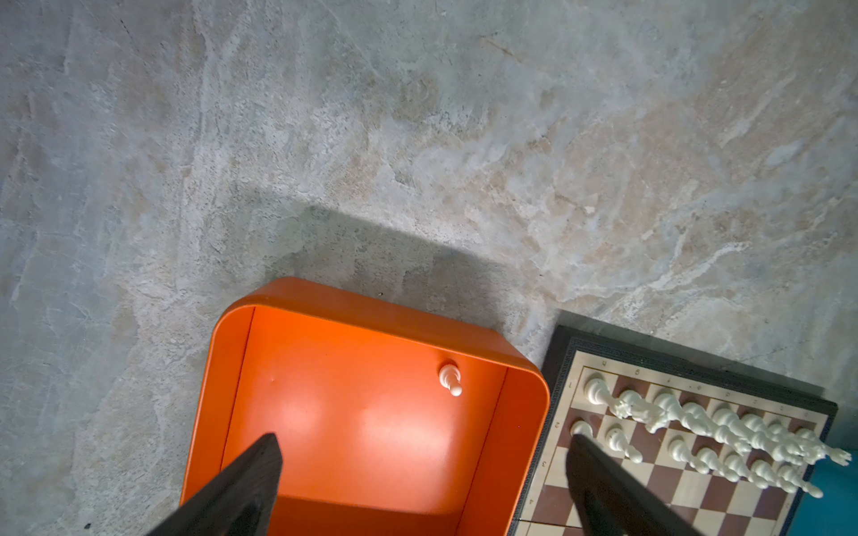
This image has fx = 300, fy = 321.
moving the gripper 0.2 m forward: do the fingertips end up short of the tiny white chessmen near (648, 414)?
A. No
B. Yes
A
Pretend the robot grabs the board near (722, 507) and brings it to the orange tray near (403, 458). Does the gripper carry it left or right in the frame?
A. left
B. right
A
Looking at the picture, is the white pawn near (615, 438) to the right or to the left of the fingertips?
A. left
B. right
B
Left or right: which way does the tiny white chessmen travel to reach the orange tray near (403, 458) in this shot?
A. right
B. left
B
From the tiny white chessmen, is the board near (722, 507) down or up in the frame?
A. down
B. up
A
